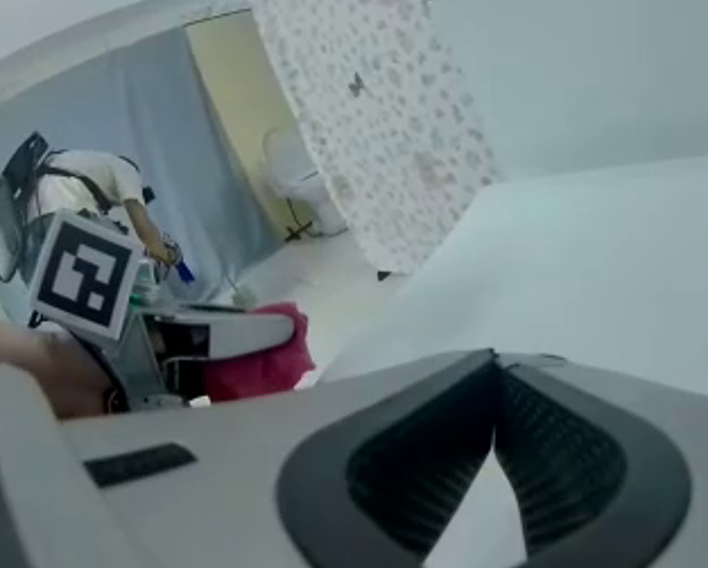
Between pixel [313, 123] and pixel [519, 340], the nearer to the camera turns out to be pixel [519, 340].
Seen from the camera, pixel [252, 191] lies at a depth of 2.62 metres.
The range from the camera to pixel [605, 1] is 0.17 metres.
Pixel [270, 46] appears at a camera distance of 1.24 metres.
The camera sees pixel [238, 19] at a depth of 2.26 metres.
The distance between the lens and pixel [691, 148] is 0.20 metres.
